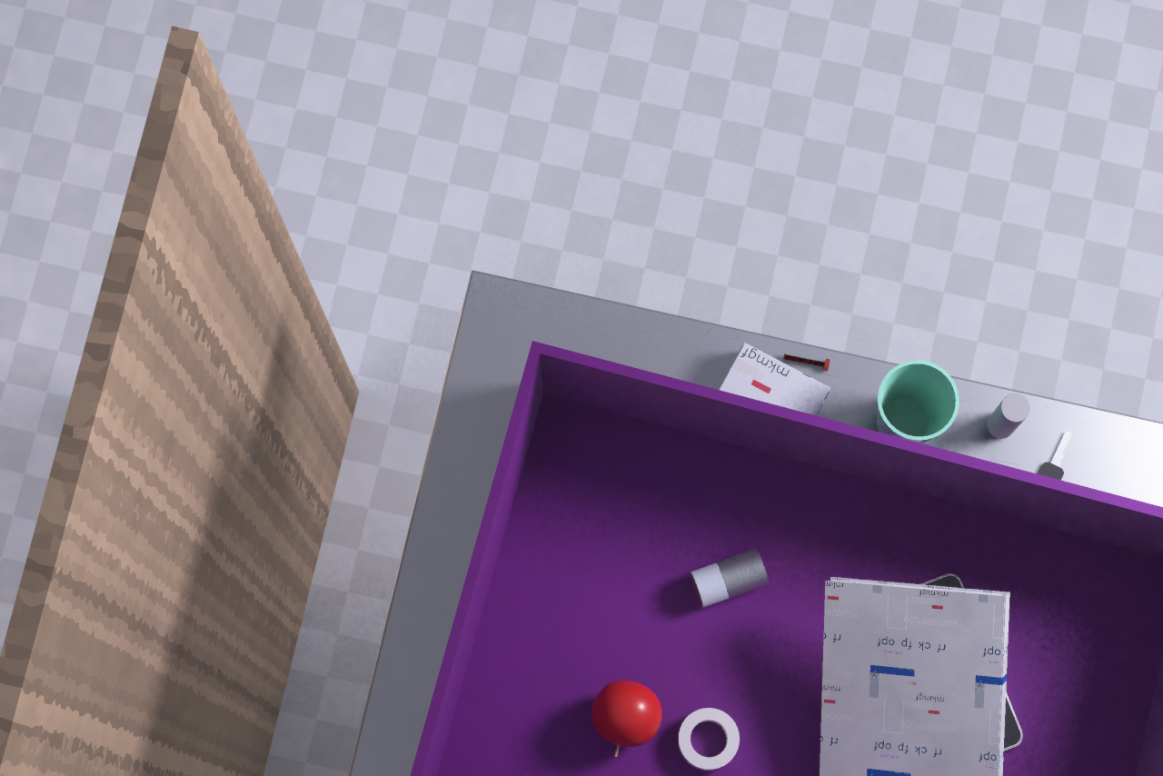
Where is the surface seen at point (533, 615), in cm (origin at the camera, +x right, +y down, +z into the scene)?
(-4.2, 19.9, 225.1)

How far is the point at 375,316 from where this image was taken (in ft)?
10.273

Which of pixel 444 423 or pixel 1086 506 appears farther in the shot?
pixel 444 423

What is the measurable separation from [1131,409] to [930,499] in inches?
35.86

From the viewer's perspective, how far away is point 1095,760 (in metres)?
2.224

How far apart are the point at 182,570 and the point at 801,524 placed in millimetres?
543

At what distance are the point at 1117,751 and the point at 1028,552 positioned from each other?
187 millimetres

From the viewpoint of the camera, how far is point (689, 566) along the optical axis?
225.9cm

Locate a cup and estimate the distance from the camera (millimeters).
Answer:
(917, 402), 2286 millimeters

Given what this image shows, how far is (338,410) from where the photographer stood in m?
2.970

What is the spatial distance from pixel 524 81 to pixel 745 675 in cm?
116.0

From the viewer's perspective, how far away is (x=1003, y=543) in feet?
7.421

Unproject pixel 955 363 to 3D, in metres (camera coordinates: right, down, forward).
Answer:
(0.453, -0.029, 3.117)

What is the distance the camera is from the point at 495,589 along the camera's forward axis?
7.400 ft

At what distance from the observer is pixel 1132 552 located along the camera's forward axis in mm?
2260

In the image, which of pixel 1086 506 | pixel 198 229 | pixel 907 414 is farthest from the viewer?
pixel 907 414

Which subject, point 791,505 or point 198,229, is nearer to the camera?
point 198,229

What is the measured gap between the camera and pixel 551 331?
230.4 cm
